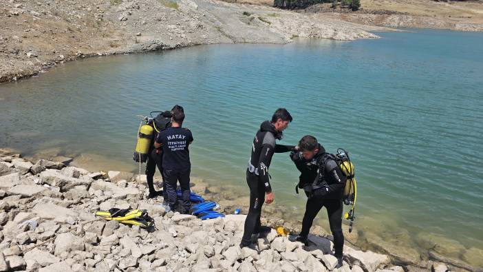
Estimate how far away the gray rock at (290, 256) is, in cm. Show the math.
Edge pixels: (281, 256), (297, 256)
Physical span ≈ 32.6 cm
Apparent span = 297 - 281 = 16 px
Focal length ≈ 350 px
Distance = focal length · physical span / apparent span = 350 · 32.6 / 16 = 713.1 cm
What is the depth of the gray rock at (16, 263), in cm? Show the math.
Edge pixels: (6, 263), (25, 263)
Physical span ≈ 29.8 cm
Apparent span = 25 - 6 = 19 px
Distance = focal length · physical span / apparent span = 350 · 29.8 / 19 = 548.9 cm
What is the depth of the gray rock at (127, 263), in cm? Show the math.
Edge pixels: (118, 266), (137, 259)
Physical span ≈ 35.1 cm
Apparent span = √((137 - 118)² + (266 - 259)²) = 20 px
Distance = focal length · physical span / apparent span = 350 · 35.1 / 20 = 614.2 cm
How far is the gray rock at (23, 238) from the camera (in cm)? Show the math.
Edge pixels: (16, 241), (29, 236)
Physical span ≈ 24.7 cm
Apparent span = √((29 - 16)² + (241 - 236)²) = 14 px
Distance = focal length · physical span / apparent span = 350 · 24.7 / 14 = 617.5 cm
